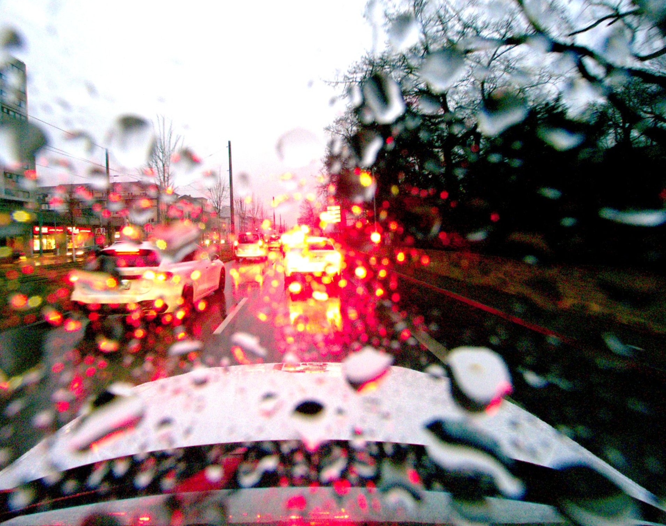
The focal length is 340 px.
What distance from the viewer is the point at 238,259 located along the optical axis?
19940 mm

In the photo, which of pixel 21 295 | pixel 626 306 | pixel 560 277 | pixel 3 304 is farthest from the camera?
pixel 21 295

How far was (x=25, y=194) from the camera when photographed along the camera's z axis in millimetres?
55079

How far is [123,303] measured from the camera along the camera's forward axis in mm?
4920

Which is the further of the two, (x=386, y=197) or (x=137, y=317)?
(x=386, y=197)

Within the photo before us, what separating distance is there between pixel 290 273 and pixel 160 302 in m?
5.22

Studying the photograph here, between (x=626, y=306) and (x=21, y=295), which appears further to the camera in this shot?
(x=21, y=295)

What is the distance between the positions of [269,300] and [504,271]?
6.13 m

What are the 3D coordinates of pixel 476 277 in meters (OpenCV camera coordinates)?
(3.67, 0.35, 9.38)

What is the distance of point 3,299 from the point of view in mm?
7812

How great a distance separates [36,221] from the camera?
138 feet

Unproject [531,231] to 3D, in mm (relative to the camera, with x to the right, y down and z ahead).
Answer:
(5345, -890, 9849)

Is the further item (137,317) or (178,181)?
(178,181)

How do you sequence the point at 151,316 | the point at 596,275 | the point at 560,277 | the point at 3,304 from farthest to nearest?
the point at 3,304 > the point at 560,277 > the point at 596,275 > the point at 151,316

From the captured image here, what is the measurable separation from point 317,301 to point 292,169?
1494 inches

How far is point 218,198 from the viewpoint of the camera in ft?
77.6

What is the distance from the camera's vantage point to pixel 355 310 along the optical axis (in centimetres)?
1023

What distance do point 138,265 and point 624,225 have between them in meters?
8.31

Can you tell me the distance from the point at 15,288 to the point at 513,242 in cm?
1485

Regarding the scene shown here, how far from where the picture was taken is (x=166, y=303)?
5240 millimetres

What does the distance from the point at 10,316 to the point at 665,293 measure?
10126mm

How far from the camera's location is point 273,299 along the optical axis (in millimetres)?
9904

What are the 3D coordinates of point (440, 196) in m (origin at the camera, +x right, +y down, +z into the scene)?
(5.39, -3.39, 17.82)
